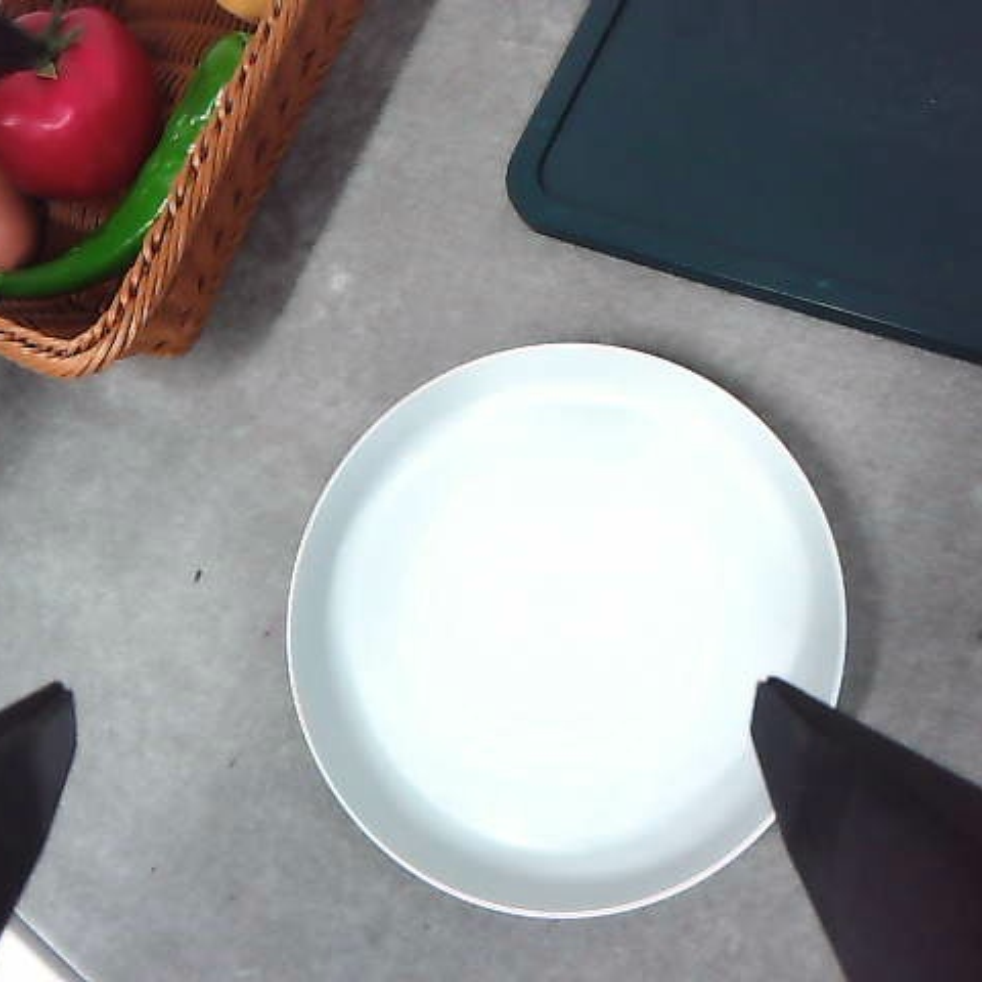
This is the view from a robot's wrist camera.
**Vertical offset of the tray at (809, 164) w.r.t. gripper axis, tool frame.**
Up 0.061 m

**Vertical offset of the basket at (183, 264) w.r.t. gripper axis, tool frame.**
Up 0.021 m

**how far forward along the gripper's axis is the plate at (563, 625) relative to the finger tips**
0.169 m

**How far past the fingertips, in the pointing direction, is the tray?**
0.231 m

**Measured only along the gripper's pointing direction, how far away from the fingertips is the basket?**
0.281 m

**which way to nudge the arm for the plate, left or right**
Right

